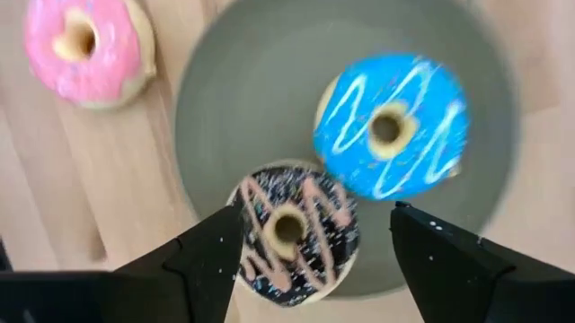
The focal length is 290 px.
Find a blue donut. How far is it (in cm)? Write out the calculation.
Location: (398, 88)
Edges: (315, 127), (467, 127)
Span in pixels = 467 - 315 = 152 px
Real span ≈ 8.0 cm
Distance from the camera = focal length · real span / span in pixels = 290 · 8.0 / 152 = 15.3 cm
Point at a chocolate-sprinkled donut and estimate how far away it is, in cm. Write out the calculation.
Location: (298, 212)
Edges: (287, 166), (305, 301)
Span in pixels = √((305 - 287)² + (301 - 166)²) = 136 px
Real span ≈ 7.2 cm
Distance from the camera = focal length · real span / span in pixels = 290 · 7.2 / 136 = 15.4 cm
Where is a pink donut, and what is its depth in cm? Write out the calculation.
Location: (88, 35)
Edges: (28, 54), (153, 54)
Span in pixels = 153 - 28 = 125 px
Real span ≈ 8.0 cm
Distance from the camera = focal length · real span / span in pixels = 290 · 8.0 / 125 = 18.6 cm
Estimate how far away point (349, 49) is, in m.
0.177
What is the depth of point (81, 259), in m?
0.230
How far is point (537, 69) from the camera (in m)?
0.168
